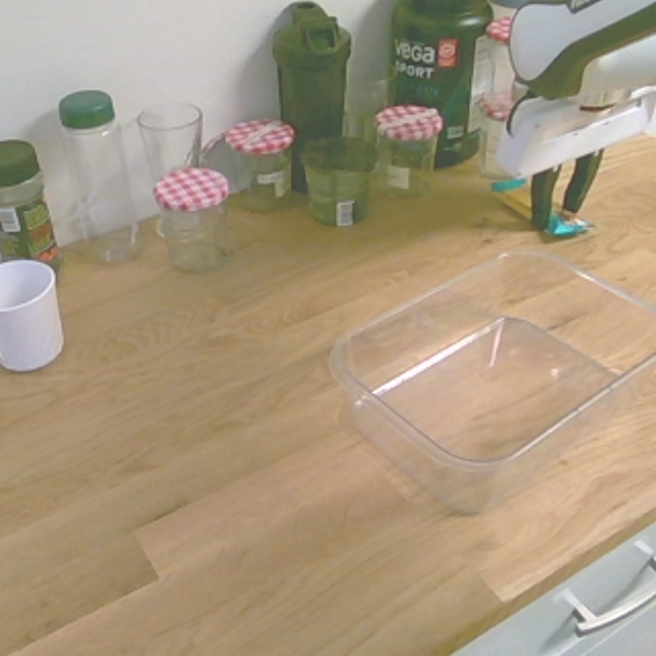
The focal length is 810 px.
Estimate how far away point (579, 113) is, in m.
0.83
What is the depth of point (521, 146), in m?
0.82
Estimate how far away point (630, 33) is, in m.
0.58
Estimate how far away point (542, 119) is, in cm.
80.9
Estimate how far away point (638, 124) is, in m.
0.88
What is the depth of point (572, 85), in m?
0.68
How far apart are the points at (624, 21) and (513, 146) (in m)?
0.25
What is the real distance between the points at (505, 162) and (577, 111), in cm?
8.6
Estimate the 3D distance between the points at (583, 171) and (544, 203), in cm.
6.0
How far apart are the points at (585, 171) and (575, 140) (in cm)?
7.1
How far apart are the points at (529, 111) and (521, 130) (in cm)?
2.0
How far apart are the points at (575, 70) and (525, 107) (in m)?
0.15
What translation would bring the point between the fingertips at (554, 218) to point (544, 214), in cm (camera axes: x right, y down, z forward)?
-2.4, -0.1, -3.3
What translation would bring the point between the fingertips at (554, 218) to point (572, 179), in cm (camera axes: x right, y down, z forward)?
1.4, -4.3, -1.9
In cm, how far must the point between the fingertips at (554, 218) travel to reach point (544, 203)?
5.3
